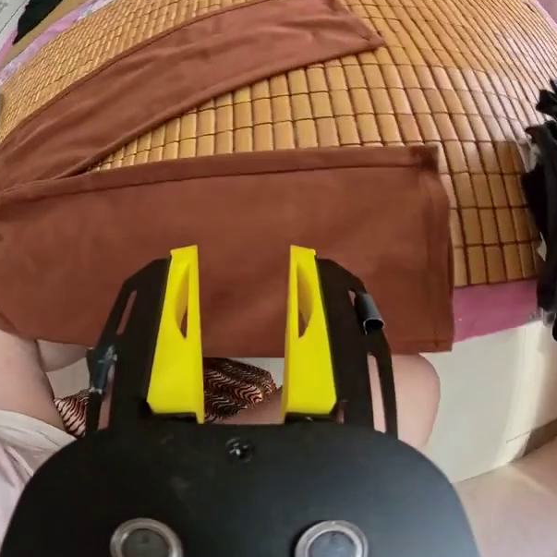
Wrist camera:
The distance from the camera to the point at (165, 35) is 313 millimetres.
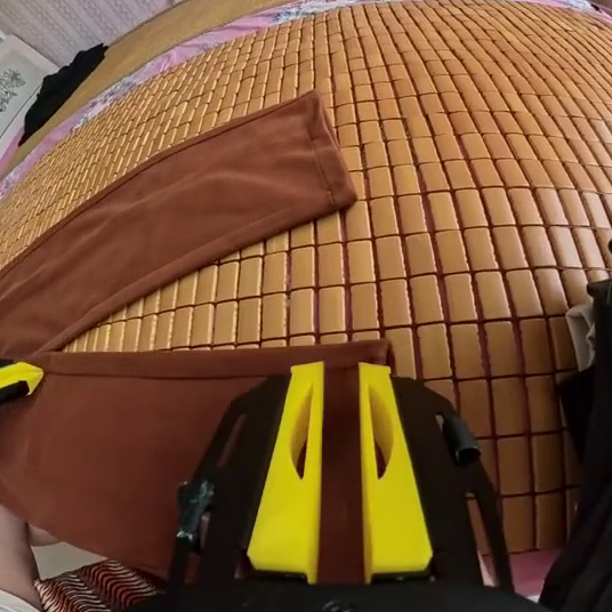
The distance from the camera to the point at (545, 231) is 217 millimetres.
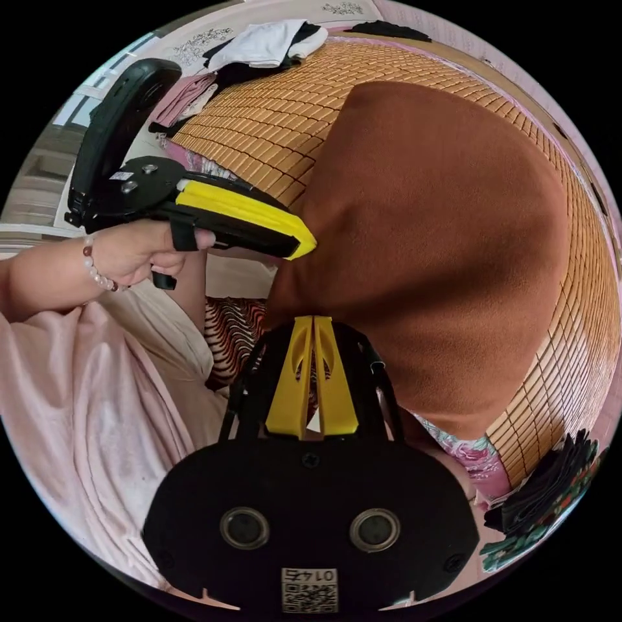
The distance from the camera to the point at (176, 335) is 239 millimetres.
